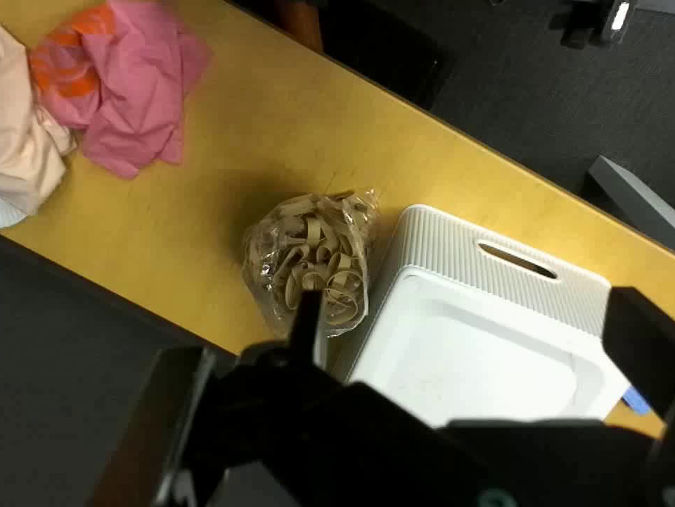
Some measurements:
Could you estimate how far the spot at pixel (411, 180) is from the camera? Roughly 63.2 cm
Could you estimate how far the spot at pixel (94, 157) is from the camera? Roughly 70.1 cm
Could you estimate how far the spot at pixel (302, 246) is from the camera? Roughly 52.6 cm
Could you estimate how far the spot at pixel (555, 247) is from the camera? Roughly 62.2 cm
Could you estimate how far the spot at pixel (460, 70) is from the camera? Roughly 122.9 cm
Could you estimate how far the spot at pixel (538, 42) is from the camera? Roughly 116.6 cm
